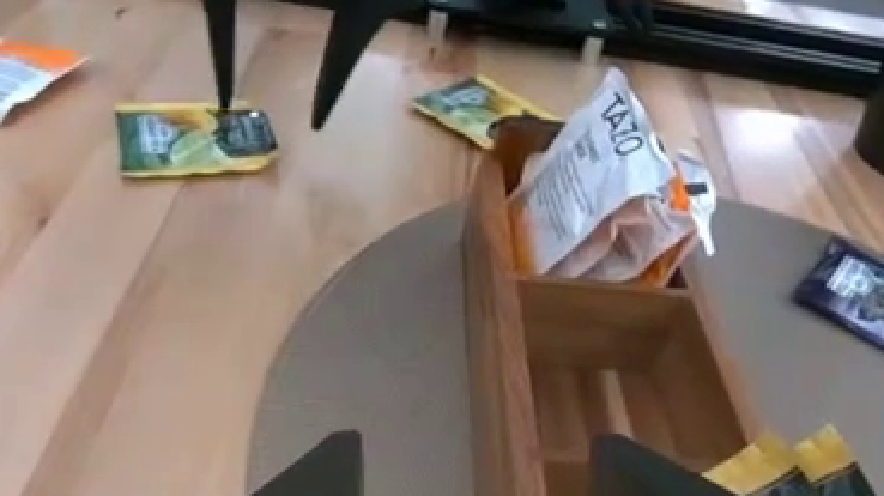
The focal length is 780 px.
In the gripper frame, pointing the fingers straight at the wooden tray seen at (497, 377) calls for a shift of 15 millimetres right and 42 millimetres down.
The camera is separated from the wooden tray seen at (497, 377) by 241 millimetres.
